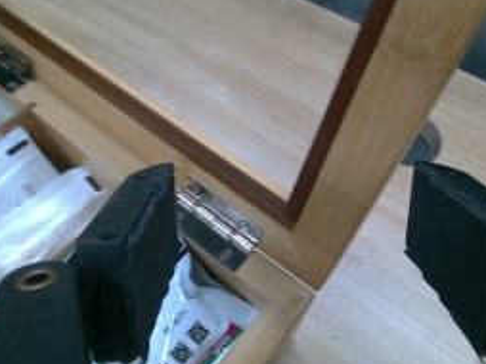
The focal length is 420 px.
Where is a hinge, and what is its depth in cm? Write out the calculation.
Location: (215, 225)
Endpoints: (200, 244), (227, 205)
Size in the image = √((227 − 200)² + (244 − 205)²) = 47 px
Physical size ≈ 1.8 cm
Depth = focal length × physical size / size in the image = 420 × 1.8 / 47 = 16.1 cm
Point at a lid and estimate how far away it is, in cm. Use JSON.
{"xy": [284, 98], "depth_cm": 29.6}
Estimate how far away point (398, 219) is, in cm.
24.5
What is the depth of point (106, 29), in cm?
33.0
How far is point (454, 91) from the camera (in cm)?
30.6
